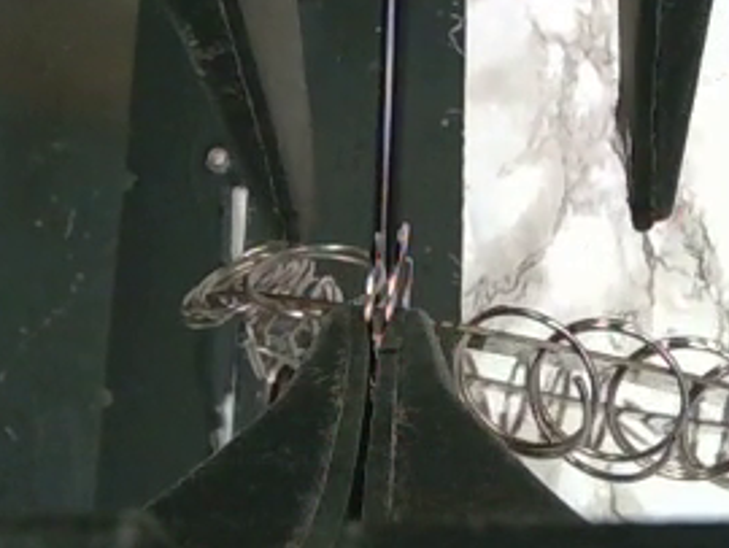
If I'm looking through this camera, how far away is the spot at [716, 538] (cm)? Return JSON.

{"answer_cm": 3.4}

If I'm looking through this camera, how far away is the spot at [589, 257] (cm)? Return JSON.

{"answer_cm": 44.2}

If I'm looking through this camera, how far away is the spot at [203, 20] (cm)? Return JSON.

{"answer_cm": 12.5}

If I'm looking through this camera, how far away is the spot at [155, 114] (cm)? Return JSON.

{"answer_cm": 51.1}

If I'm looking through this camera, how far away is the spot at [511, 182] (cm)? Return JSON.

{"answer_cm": 45.8}

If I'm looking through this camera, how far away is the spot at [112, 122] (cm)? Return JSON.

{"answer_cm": 51.7}

